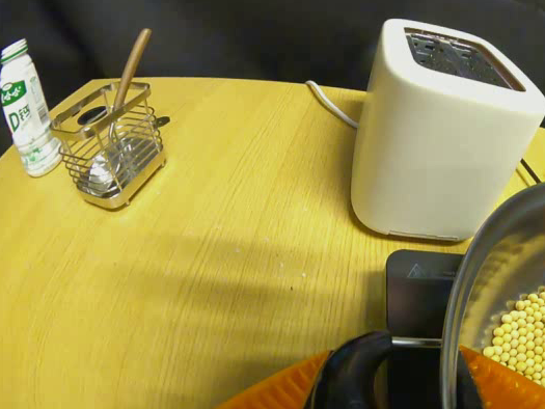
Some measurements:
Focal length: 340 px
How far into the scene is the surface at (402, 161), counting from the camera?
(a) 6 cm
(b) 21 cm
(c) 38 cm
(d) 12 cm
b
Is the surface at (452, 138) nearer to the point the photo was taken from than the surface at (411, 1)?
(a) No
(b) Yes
b
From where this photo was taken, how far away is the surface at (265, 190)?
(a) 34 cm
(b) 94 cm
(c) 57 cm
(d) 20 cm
a
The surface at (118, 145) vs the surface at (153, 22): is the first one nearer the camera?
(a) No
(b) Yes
b
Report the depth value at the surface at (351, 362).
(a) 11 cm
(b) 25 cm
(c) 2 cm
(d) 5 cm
a
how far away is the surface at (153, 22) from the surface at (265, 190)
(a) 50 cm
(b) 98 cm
a
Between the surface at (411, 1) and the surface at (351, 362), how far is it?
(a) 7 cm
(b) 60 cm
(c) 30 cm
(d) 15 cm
b
